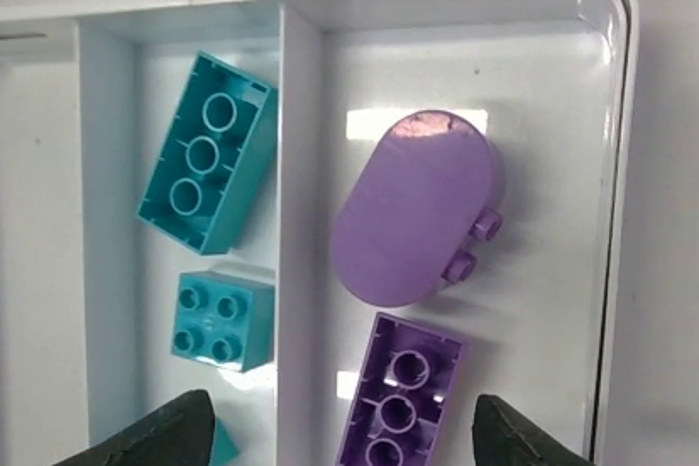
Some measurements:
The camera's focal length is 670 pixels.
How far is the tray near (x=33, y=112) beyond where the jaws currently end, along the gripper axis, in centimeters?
16.8 centimeters more.
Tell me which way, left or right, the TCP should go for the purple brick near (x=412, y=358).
right
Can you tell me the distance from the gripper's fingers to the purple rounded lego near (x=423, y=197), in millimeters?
82 millimeters.
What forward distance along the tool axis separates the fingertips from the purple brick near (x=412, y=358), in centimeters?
It's 5.7 centimeters.
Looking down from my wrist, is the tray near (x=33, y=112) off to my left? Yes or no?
yes
